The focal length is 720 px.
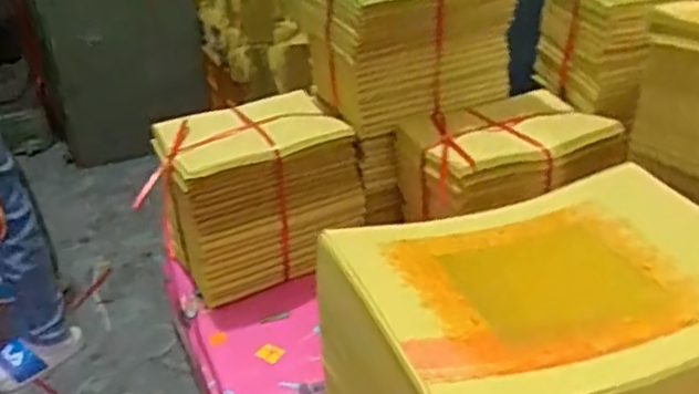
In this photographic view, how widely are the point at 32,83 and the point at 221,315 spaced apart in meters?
1.775

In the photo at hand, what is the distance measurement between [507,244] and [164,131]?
1.221 ft

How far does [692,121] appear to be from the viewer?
490 mm

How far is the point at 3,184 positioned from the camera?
1466mm

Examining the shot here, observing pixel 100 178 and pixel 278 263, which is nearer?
pixel 278 263

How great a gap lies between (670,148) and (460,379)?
278 mm

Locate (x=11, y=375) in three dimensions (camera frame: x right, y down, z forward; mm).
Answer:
(-763, 403, 1615)

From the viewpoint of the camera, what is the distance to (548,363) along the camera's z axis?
0.343 m

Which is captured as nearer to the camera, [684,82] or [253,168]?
[684,82]

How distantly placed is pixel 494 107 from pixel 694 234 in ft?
0.965

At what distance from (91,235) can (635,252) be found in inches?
74.35

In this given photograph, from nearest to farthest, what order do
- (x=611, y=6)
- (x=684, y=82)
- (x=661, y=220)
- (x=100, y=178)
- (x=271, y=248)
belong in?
1. (x=661, y=220)
2. (x=684, y=82)
3. (x=611, y=6)
4. (x=271, y=248)
5. (x=100, y=178)

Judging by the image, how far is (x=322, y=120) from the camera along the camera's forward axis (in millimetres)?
642

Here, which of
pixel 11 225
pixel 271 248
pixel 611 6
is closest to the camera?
pixel 611 6

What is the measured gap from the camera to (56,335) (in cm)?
166.1

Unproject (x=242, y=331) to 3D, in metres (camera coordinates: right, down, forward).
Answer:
(-0.093, 0.117, 0.624)

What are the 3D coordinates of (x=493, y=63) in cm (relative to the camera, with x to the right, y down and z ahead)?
(13.4, -12.4, 66.6)

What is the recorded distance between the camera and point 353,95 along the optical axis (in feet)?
2.038

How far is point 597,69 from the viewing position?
0.604m

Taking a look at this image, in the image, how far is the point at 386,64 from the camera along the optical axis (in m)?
0.610

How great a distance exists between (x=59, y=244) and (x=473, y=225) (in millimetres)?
1826

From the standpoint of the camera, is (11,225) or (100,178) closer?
(11,225)

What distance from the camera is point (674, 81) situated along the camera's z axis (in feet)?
1.581
